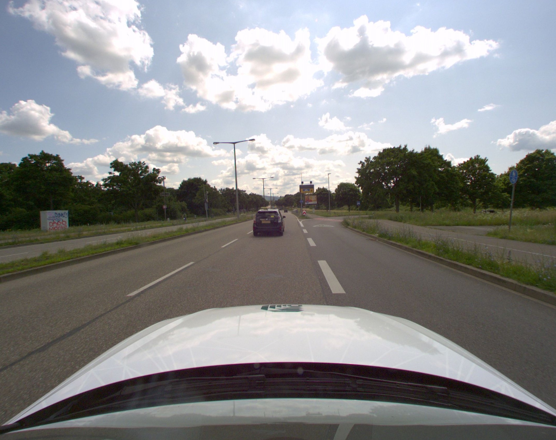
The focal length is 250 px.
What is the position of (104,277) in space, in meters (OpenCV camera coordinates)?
(-3.94, 1.28, 5.81)

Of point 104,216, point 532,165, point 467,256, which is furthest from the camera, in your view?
point 532,165

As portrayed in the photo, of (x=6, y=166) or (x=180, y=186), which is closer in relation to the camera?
(x=6, y=166)

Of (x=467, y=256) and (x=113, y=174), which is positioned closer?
(x=467, y=256)

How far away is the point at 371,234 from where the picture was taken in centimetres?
1363

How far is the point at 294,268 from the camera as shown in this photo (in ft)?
21.1

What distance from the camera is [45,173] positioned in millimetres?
36186

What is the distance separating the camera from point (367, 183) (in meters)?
43.5

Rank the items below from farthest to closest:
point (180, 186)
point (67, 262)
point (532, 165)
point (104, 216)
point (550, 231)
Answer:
1. point (180, 186)
2. point (532, 165)
3. point (104, 216)
4. point (550, 231)
5. point (67, 262)

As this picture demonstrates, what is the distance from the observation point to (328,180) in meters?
52.1

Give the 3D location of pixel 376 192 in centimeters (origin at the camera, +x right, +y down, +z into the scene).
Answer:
(1995, -559, 5106)

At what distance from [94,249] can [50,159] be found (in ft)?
142

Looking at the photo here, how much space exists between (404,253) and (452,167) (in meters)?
51.1

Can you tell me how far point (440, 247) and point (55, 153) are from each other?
172 feet

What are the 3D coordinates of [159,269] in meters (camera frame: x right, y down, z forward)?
(-3.00, 1.23, 6.46)

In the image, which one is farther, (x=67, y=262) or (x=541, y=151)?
(x=541, y=151)

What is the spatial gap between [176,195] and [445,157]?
231 feet

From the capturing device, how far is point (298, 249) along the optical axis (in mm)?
9394

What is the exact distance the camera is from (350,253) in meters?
8.54

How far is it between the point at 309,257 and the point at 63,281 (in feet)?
20.0

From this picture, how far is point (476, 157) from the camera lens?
168 ft

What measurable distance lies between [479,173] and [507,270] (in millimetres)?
57497

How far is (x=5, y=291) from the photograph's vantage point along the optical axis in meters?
4.90
